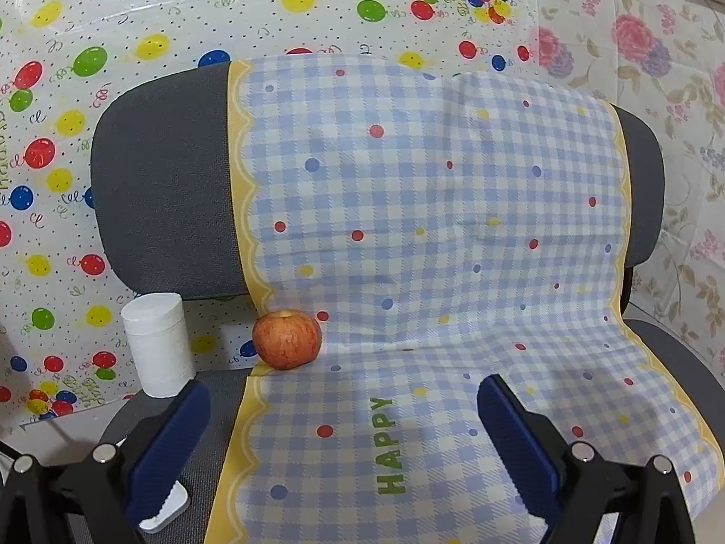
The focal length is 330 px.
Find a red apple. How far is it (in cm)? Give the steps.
Location: (286, 340)
Endpoints: (254, 346), (321, 331)
Size in pixels = √((321 − 254)² + (346 − 331)²) = 69 px
Actual size ≈ 8.0 cm
Distance = focal length × actual size ÷ size in pixels = 330 × 8.0 ÷ 69 = 38.3 cm
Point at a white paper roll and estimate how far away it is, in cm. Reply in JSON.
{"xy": [159, 343], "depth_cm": 30.9}
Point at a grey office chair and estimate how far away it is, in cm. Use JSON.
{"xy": [160, 185], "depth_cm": 31.4}
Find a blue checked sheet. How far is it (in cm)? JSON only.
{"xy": [426, 250], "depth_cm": 37.8}
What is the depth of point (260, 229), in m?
0.346
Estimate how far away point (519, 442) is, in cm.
7.5
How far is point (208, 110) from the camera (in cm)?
30.4
